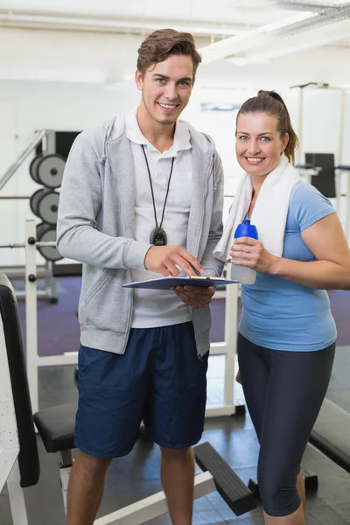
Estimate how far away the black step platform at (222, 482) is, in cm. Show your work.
Endpoints: (198, 444), (249, 511)
Real size: about 30.9 cm
Apparent size = sqrt((249 - 198)^2 + (511 - 444)^2) = 84 px
Focal length: about 640 px
Depth = focal length * real size / apparent size = 640 * 30.9 / 84 = 235.4 cm
